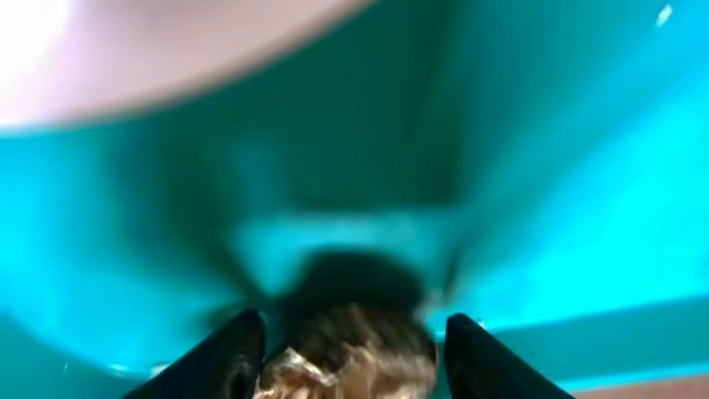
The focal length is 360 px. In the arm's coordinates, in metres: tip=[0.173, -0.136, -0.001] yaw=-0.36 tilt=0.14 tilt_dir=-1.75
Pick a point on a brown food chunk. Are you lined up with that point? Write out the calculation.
Brown food chunk: at (349, 355)
Spot straight below the gripper: (352, 328)
Error right in the image ≈ 0.000 m
Error up in the image ≈ 0.001 m
Image right, in the arm's axes = (cos(yaw), sin(yaw)) = (cos(-0.36), sin(-0.36)) = (0.936, -0.352)
Image up, in the arm's axes = (-sin(yaw), cos(yaw)) = (0.352, 0.936)
Move = error right × image right + error up × image up = 0.000 × (0.936, -0.352) + 0.001 × (0.352, 0.936) = (0.000, 0.001) m
Goal = tip + move = (0.173, -0.136) + (0.000, 0.001) = (0.173, -0.135) m
Length of the move = √(0.000² + 0.001²) = 0.001 m
Lined up (within 0.02 m)? 0.001 < 0.02, so yes
